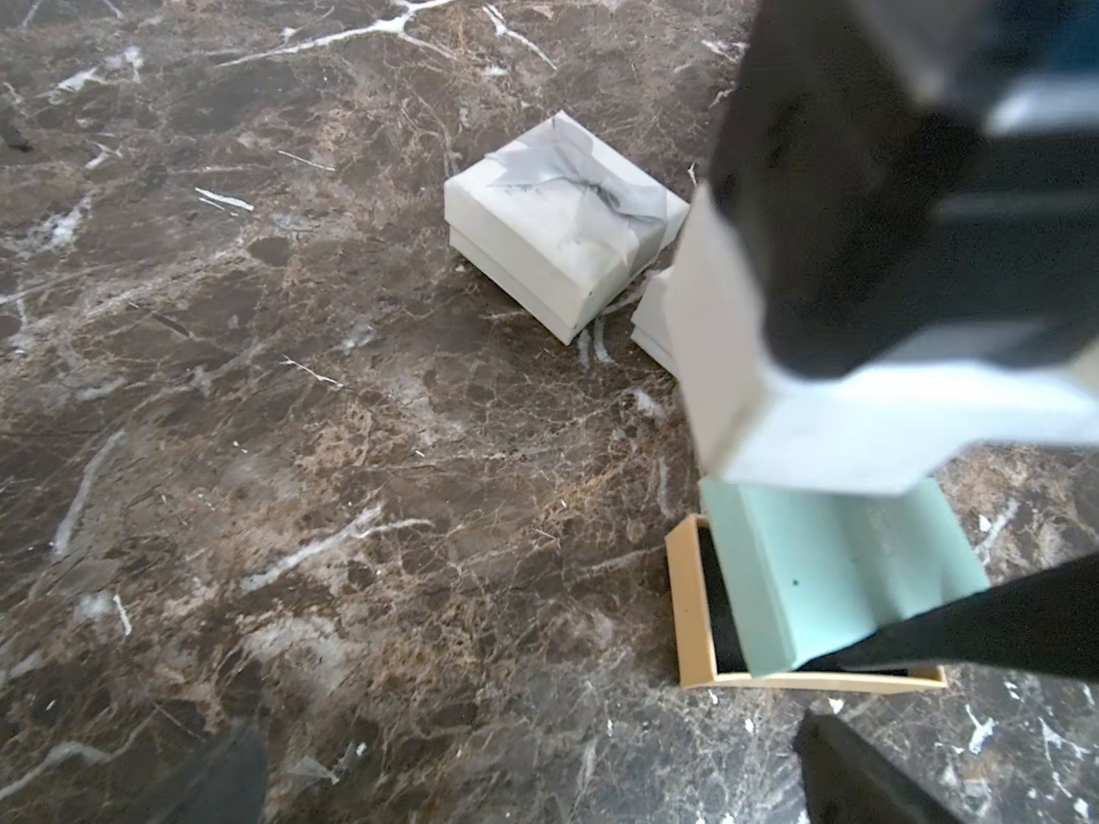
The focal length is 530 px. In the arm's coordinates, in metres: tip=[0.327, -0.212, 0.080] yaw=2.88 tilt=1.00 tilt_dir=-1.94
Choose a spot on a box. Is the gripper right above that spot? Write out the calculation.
Box: at (698, 589)
Where the gripper would land: (490, 755)
Gap right in the image ≈ 0.061 m
Gap up in the image ≈ 0.041 m
Image right, in the arm's axes = (cos(yaw), sin(yaw)) = (cos(2.88), sin(2.88)) = (-0.966, 0.259)
Image up, in the arm's axes = (-sin(yaw), cos(yaw)) = (-0.259, -0.966)
Move = gap right × image right + gap up × image up = 0.061 × (-0.966, 0.259) + 0.041 × (-0.259, -0.966) = (-0.070, -0.024) m
Goal = tip + move = (0.327, -0.212) + (-0.070, -0.024) = (0.257, -0.236) m
Length of the move = √((-0.070)² + (-0.024)²) = 0.074 m
Lined up (within 0.02 m)? 0.074 ≥ 0.02, so no
